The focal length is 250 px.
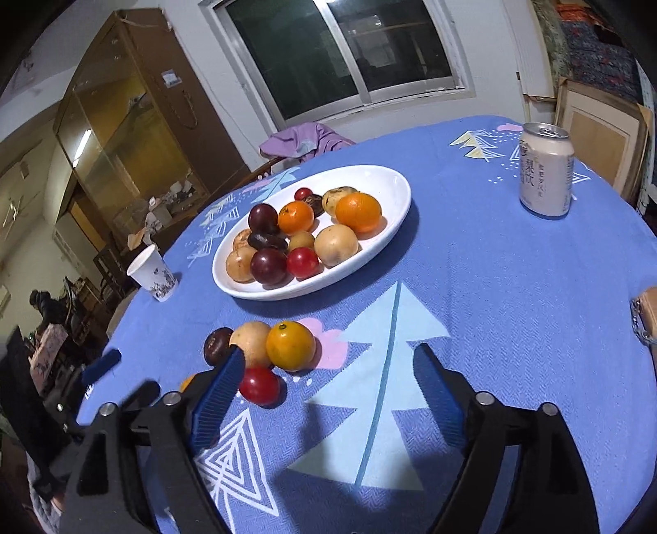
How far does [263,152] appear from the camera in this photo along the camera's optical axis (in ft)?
3.550

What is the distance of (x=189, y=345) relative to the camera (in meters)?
0.262

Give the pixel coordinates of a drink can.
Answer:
(544, 170)

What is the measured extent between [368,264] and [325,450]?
0.551 feet

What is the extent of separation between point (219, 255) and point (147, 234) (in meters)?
1.341

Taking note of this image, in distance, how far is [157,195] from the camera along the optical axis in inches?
55.06

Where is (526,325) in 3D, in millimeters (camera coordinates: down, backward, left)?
(32, -136, -138)

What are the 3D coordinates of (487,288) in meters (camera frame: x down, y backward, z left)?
(0.007, -0.171, -0.123)

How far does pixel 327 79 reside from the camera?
108.8 centimetres

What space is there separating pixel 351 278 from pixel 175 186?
166.7 centimetres

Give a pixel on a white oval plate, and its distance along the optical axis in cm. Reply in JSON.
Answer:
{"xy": [393, 180], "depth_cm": 28.7}

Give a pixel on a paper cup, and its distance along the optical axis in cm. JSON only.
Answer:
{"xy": [152, 273], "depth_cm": 34.3}

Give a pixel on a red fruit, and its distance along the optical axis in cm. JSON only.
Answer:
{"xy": [260, 386], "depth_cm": 16.2}

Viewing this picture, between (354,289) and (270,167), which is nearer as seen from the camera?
(354,289)

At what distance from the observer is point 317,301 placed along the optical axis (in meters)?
0.234

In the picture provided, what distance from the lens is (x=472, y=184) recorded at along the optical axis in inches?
10.65

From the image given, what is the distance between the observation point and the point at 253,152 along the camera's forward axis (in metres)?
1.347

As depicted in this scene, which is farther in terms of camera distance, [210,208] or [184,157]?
[184,157]

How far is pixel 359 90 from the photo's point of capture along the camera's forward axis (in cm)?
107.5

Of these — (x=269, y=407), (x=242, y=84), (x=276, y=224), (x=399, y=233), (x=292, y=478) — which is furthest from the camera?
(x=242, y=84)

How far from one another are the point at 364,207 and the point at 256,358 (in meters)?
0.168
